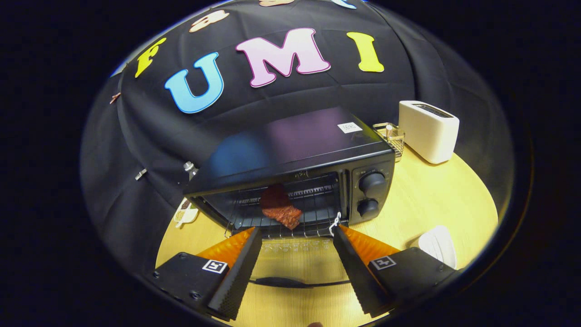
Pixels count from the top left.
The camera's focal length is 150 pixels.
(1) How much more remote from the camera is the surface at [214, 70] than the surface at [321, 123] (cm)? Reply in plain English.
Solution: About 18.4cm further away.
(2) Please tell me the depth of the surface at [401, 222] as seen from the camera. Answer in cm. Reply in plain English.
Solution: It's roughly 22.8cm from the lens.
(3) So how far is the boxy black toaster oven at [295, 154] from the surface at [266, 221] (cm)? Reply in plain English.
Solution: Roughly 21.0cm.
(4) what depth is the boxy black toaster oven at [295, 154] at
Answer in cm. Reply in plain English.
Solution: That's 19.4cm.
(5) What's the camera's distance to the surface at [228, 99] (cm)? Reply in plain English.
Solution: 54.2cm from the camera.
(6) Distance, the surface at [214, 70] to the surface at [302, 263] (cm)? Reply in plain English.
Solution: I'd say 81.9cm.
